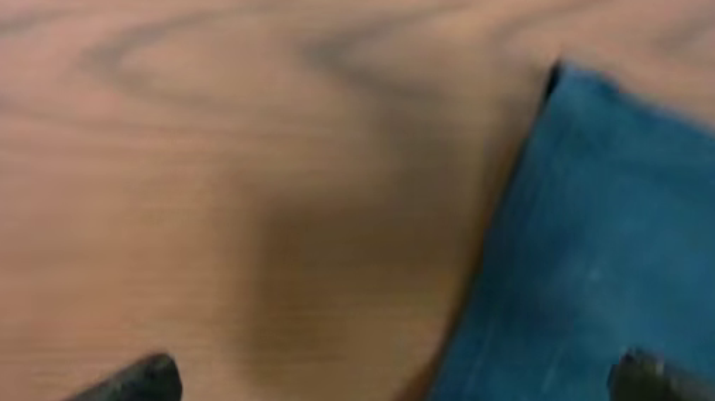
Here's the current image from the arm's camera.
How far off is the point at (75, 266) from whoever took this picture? ~0.207 m
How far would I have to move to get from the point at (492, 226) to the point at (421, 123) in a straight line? ~0.063 m
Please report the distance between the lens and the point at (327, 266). ~0.205 m
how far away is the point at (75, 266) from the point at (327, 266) ~0.108 m
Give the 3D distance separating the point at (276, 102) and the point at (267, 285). ~0.092 m
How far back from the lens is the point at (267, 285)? ~0.203 m
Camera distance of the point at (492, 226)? ~0.210 m
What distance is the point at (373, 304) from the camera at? ~0.199 m
